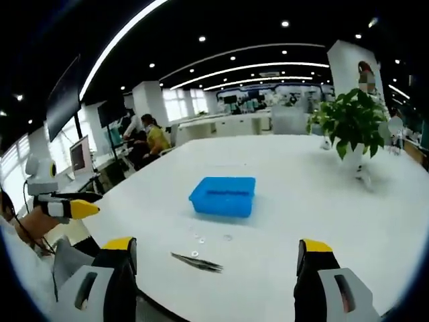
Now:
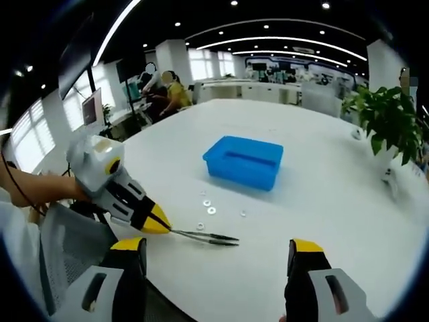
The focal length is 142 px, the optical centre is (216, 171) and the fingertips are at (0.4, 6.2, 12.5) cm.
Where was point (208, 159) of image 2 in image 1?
[193, 199]
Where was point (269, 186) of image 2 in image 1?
[247, 213]
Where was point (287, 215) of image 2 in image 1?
[266, 233]
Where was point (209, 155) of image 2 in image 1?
[194, 196]
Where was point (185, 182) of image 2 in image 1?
[175, 221]
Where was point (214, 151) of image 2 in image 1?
[198, 192]
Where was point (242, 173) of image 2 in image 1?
[223, 206]
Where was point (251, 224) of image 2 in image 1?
[236, 248]
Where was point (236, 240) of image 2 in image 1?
[221, 266]
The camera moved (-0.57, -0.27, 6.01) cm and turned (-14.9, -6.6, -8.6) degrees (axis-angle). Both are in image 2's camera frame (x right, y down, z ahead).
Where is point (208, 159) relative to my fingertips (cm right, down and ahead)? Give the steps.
Match in image 1: (193, 199)
Lens distortion: small
Without the rotation = (193, 199) rotated by (14.9, 6.6, 8.6) degrees = (209, 159)
Disparity in x = 209 - 208 = 1 px, too small to triangulate
Estimated depth: about 31.5 cm
Right of the camera = (x - centre x) * depth / focal length = (208 - 216) * 31.5 / 142 = -1.8 cm
Down from the camera = (y - centre y) * depth / focal length = (159 - 171) * 31.5 / 142 = -2.7 cm
Offset = (right, down, depth) - fingertips = (-1.8, -2.7, 31.5) - (0.4, 6.2, 12.5) = (-2.2, -8.9, 19.0) cm
If I closed now, would that point be between the fingertips? no
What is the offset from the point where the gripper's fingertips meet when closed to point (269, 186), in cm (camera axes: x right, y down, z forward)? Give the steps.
Match in image 1: (247, 213)
Lens distortion: too large to triangulate
Estimated depth: about 27.6 cm
Right of the camera: about 10.8 cm
Down from the camera: about 3.2 cm
Offset = (right, down, depth) - fingertips = (10.8, 3.2, 27.6) - (0.4, 6.2, 12.5) = (10.4, -3.0, 15.1) cm
If I closed now, would that point be between the fingertips? no
